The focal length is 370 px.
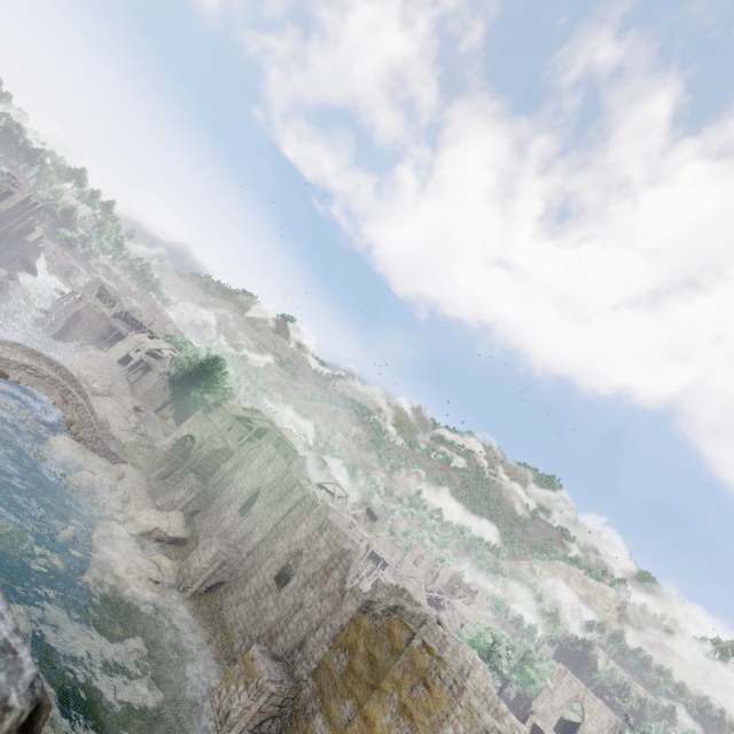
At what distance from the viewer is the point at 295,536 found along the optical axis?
92.2 ft

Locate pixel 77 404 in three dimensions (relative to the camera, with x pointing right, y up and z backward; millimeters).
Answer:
(-24843, -3198, -31484)

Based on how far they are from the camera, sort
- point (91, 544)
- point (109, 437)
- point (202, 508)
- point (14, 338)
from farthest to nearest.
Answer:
point (14, 338)
point (109, 437)
point (202, 508)
point (91, 544)

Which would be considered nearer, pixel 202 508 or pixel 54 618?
pixel 54 618

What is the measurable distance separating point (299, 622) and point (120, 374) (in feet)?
170

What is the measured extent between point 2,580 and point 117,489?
571 inches

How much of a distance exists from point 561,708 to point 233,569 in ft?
119

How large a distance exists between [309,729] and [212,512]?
63.0 ft

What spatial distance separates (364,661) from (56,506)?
75.5 ft

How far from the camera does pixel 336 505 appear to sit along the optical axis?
6569 centimetres

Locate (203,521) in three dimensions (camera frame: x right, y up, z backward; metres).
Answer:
(-14.95, -14.11, -33.56)

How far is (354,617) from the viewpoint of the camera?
869 inches

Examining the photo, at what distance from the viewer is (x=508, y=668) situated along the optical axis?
4741cm

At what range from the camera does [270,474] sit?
33.8m

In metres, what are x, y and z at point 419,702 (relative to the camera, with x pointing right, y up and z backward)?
(2.59, -16.65, -18.22)

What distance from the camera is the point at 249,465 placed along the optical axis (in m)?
35.9

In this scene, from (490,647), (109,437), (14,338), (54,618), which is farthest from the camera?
(14,338)

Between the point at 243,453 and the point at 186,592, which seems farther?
the point at 243,453

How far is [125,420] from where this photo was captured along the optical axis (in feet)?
147

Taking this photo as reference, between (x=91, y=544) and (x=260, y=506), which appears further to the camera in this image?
(x=260, y=506)

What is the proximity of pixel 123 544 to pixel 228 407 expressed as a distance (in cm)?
3045

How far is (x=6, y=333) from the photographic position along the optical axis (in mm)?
46656

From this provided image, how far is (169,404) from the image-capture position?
6494cm
